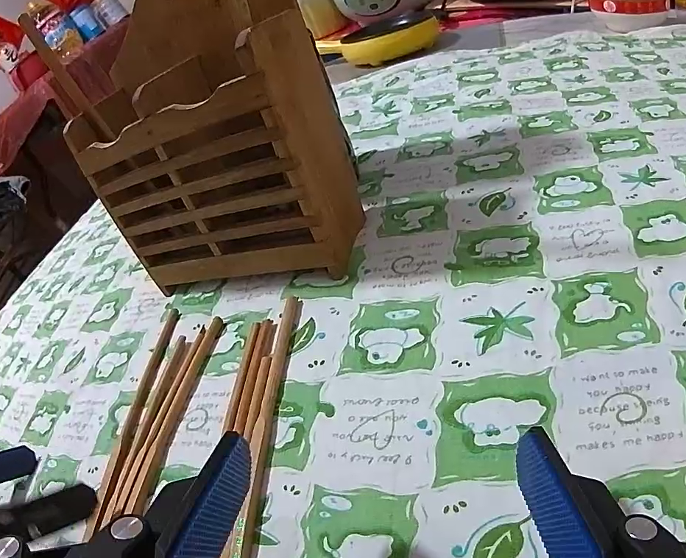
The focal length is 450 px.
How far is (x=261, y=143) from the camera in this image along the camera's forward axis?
20.4 centimetres

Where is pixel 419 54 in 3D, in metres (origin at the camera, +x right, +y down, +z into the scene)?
(0.102, -0.322, 0.582)

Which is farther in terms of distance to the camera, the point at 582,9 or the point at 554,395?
the point at 582,9

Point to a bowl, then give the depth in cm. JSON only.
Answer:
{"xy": [627, 0], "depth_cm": 40.9}

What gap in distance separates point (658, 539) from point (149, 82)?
26.9 centimetres

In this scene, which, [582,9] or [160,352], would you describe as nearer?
[160,352]

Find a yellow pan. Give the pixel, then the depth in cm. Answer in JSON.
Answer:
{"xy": [391, 40], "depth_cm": 57.1}

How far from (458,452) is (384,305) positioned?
8.7 cm

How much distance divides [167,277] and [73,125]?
0.397 ft

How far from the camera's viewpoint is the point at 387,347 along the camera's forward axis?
0.646 ft

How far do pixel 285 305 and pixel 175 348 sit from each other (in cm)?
6.8

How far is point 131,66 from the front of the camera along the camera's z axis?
0.253m

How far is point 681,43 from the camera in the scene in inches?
14.20

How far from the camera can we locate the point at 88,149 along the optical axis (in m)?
0.233

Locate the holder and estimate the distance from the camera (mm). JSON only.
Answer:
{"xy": [221, 166], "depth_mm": 222}

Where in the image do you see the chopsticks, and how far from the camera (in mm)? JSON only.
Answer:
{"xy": [164, 420], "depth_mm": 206}

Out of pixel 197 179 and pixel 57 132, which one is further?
pixel 57 132

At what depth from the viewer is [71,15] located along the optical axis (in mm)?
1438

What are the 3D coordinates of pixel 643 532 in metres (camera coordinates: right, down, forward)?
(0.056, 0.047, 0.061)

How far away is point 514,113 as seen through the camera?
1.074ft

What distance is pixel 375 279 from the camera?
0.235 meters
